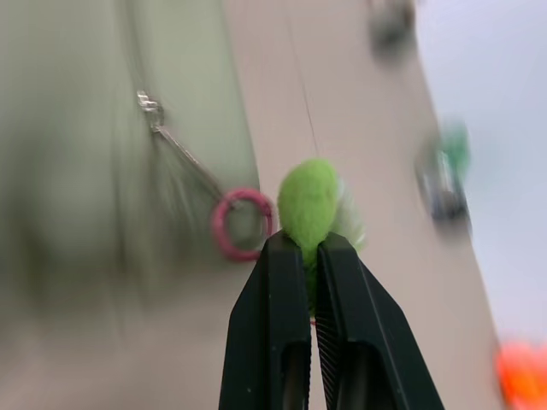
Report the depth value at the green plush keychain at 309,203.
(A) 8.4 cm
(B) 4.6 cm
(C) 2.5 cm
(A)
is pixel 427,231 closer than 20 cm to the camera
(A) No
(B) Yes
(A)
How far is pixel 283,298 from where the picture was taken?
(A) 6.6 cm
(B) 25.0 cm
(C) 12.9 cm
(A)
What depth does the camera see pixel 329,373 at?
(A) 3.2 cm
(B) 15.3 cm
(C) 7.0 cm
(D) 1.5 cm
(C)
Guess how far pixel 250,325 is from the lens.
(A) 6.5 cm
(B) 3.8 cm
(A)
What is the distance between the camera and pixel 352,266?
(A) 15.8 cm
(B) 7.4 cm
(B)
